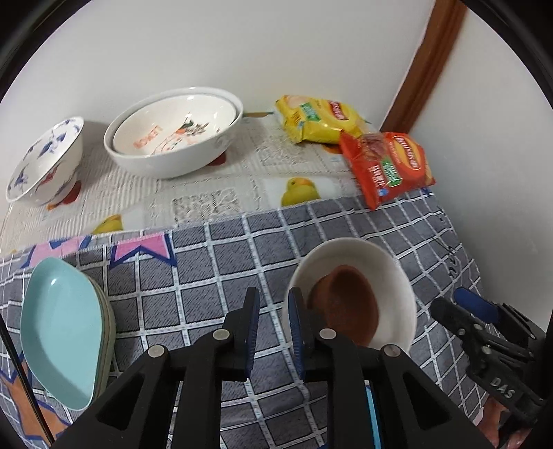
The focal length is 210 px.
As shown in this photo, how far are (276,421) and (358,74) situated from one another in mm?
594

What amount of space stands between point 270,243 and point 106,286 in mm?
187

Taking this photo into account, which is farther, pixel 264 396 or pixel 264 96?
pixel 264 96

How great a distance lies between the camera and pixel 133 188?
0.236 meters

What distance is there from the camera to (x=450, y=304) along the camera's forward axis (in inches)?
4.49

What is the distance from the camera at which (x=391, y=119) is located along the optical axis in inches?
17.80

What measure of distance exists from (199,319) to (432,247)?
0.326 meters

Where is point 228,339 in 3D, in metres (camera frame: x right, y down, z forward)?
(-0.017, 0.037, 0.072)

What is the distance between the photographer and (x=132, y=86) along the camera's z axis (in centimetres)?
22.6

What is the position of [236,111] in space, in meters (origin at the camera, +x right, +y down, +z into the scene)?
(-0.050, -0.177, 0.250)

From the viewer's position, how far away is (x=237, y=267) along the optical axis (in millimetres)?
208

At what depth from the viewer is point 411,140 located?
0.286 metres

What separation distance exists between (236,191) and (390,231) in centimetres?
21.2

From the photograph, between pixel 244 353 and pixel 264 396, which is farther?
pixel 264 396

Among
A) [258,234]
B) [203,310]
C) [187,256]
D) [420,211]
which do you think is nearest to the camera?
[203,310]

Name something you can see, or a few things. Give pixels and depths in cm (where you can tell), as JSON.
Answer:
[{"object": "yellow snack bag", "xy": [318, 117], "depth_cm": 29.4}, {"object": "blue-flowered bowl", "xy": [45, 162]}, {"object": "red snack bag", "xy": [387, 165], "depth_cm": 25.9}, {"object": "white bowl", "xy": [387, 276], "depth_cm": 17.8}, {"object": "brown small bowl", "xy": [349, 304]}]

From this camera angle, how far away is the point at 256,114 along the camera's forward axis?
359 millimetres

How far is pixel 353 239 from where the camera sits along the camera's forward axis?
18.0 centimetres
